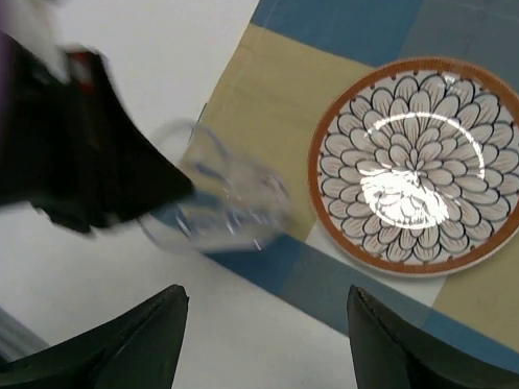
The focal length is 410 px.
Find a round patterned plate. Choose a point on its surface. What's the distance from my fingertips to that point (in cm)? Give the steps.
Where the fingertips would meet: pixel (265, 296), depth ~ 14.9 cm
Round patterned plate: pixel (425, 164), depth ~ 39.5 cm
Ahead = object depth - fingertip depth = 39.5 - 14.9 = 24.6 cm
Right of the fingertips ~ 14.4 cm
Down from the fingertips ~ -10.1 cm
Total distance = sqrt(ahead**2 + right**2 + down**2) = sqrt(24.6**2 + 14.4**2 + (-10.1)**2) = 30.2 cm
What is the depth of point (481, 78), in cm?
36.7
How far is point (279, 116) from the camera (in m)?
0.450
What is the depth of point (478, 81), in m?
0.370
